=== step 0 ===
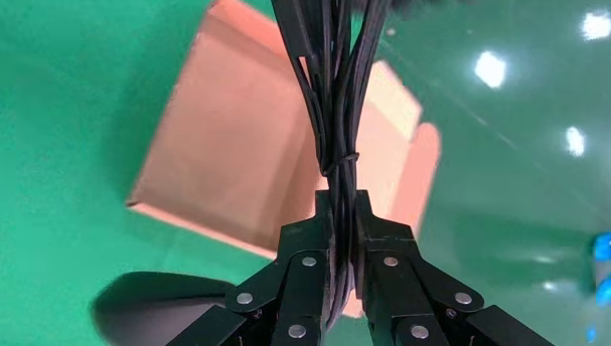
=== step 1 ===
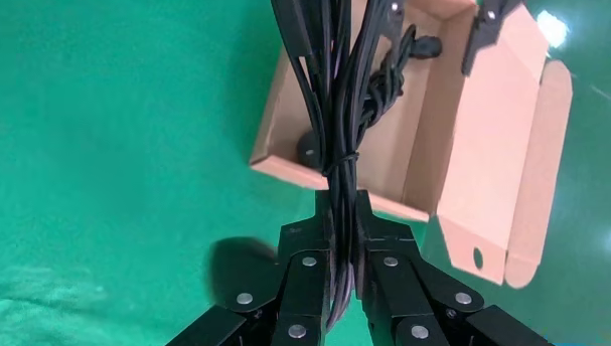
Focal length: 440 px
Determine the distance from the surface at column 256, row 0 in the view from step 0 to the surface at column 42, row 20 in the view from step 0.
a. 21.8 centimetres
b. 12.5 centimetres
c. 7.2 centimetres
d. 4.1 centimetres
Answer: a
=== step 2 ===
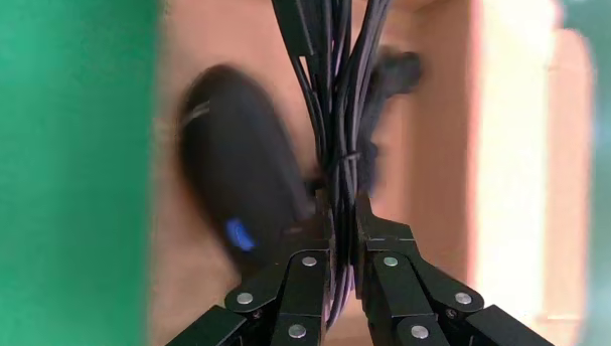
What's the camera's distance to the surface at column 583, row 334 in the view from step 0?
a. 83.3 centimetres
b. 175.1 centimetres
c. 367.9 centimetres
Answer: a
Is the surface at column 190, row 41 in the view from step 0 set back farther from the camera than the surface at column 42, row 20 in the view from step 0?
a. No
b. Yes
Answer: b
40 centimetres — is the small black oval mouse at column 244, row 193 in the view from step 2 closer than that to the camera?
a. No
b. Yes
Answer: b
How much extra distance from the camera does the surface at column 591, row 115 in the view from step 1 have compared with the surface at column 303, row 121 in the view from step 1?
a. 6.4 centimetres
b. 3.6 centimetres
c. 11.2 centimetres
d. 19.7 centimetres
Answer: d
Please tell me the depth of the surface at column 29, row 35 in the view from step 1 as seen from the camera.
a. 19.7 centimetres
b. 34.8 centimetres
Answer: b
